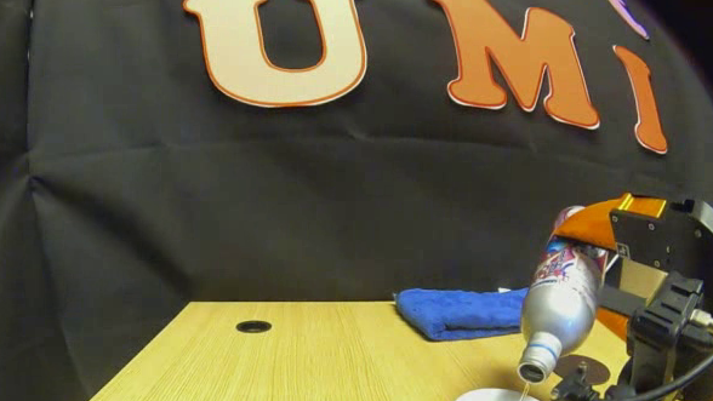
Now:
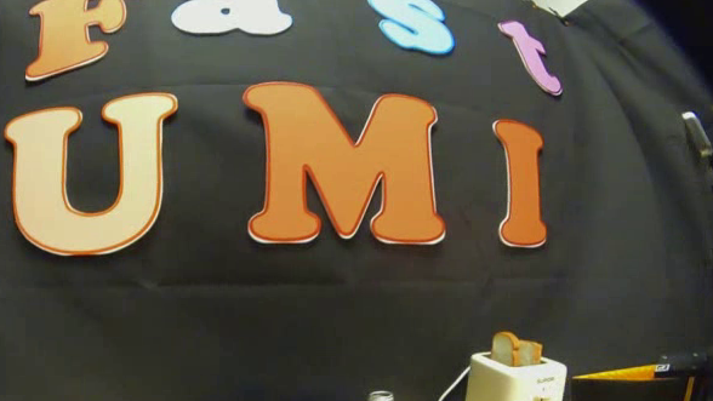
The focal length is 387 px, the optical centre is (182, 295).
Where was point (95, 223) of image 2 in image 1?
[302, 78]
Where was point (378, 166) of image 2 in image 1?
[542, 59]
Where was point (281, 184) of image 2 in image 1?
[470, 59]
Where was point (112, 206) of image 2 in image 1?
[318, 63]
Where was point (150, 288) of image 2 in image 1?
[364, 143]
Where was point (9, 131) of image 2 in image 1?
[189, 4]
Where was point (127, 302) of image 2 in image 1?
[342, 155]
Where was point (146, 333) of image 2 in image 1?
[360, 187]
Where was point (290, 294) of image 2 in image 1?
[485, 159]
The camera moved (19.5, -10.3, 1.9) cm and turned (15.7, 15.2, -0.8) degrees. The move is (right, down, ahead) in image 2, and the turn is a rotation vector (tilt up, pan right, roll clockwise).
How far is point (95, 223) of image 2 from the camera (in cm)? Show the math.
In image 1: (302, 78)
Lens distortion: too large to triangulate
Depth by eye: about 63.6 cm
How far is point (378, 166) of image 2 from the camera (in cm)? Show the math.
In image 1: (542, 59)
Lens distortion: too large to triangulate
Depth by eye: about 57.5 cm
